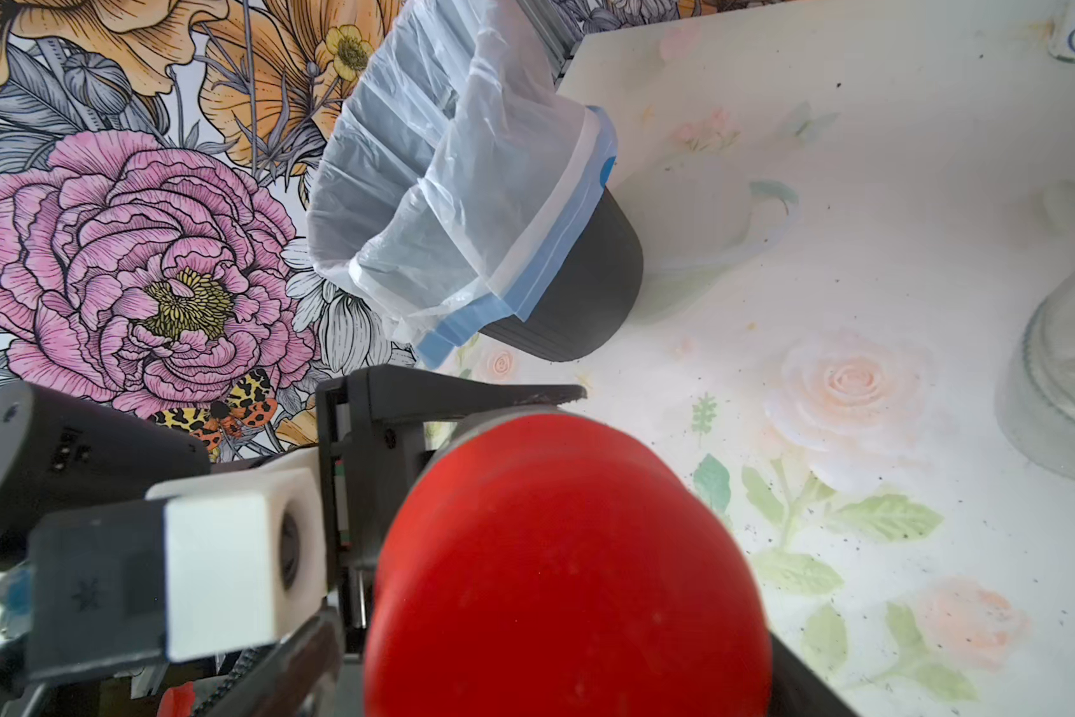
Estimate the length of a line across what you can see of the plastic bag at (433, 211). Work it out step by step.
Physical size ≈ 21.0 cm
Edge pixels: (372, 307), (540, 44)
Apparent size = √((540 - 372)² + (307 - 44)²) = 312 px
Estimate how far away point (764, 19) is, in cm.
45.5
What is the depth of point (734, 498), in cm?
35.6
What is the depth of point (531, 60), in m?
0.289
